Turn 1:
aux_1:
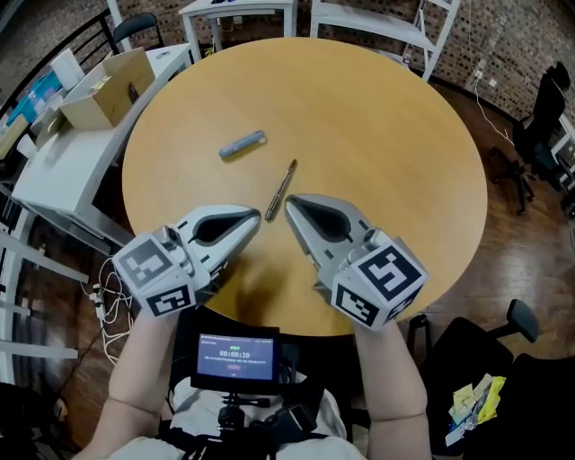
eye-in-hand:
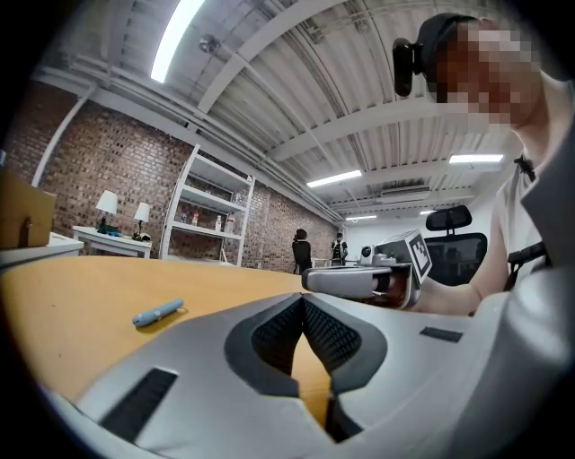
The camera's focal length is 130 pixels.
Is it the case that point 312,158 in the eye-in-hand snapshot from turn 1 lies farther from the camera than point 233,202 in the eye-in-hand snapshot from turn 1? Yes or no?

yes

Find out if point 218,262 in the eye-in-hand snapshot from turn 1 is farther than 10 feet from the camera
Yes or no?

no

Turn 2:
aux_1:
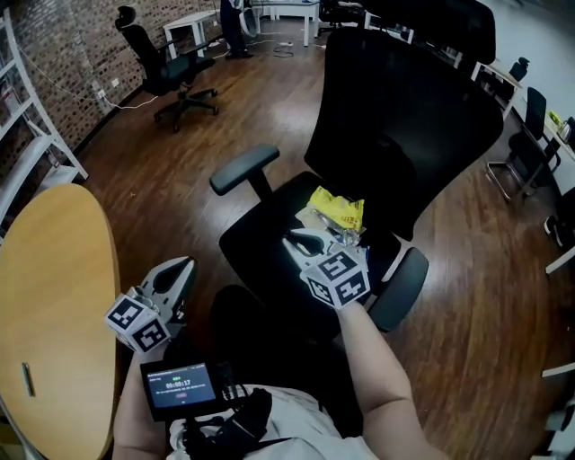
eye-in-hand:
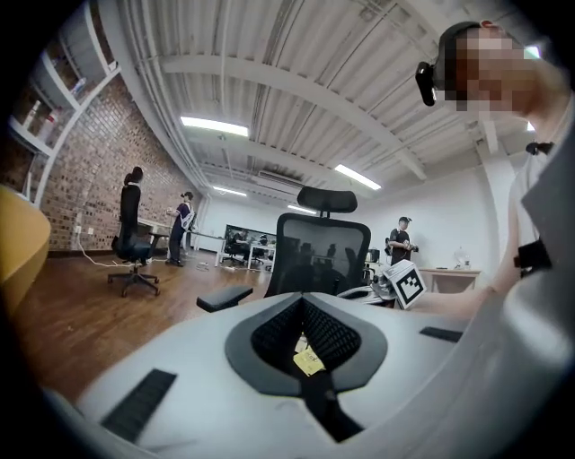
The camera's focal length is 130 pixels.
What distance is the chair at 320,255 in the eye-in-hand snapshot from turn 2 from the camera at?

From the lens, the chair at 320,255 in the eye-in-hand snapshot from turn 2 is about 2.2 feet away.

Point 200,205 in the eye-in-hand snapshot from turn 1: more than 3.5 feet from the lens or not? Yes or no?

yes

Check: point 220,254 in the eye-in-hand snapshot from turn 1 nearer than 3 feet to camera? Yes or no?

no

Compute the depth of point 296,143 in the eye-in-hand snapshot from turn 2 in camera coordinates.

The picture puts point 296,143 in the eye-in-hand snapshot from turn 2 at a depth of 8.5 feet.

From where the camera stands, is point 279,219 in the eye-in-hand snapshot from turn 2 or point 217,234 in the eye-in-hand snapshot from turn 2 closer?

Of point 279,219 in the eye-in-hand snapshot from turn 2 and point 217,234 in the eye-in-hand snapshot from turn 2, the shallower in depth is point 279,219 in the eye-in-hand snapshot from turn 2.

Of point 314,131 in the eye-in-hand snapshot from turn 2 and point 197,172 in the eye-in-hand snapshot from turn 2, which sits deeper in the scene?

Between point 314,131 in the eye-in-hand snapshot from turn 2 and point 197,172 in the eye-in-hand snapshot from turn 2, the more distant from the lens is point 197,172 in the eye-in-hand snapshot from turn 2.

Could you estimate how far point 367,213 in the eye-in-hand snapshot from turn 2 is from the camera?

The camera is separated from point 367,213 in the eye-in-hand snapshot from turn 2 by 12.3 feet.

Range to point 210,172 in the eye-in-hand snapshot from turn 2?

The camera sees point 210,172 in the eye-in-hand snapshot from turn 2 at a depth of 11.6 feet.

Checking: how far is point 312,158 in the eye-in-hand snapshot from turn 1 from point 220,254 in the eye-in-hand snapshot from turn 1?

The Euclidean distance from point 312,158 in the eye-in-hand snapshot from turn 1 to point 220,254 in the eye-in-hand snapshot from turn 1 measures 8.6 feet.

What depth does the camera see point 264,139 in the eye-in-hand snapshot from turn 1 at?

The camera sees point 264,139 in the eye-in-hand snapshot from turn 1 at a depth of 7.6 feet.

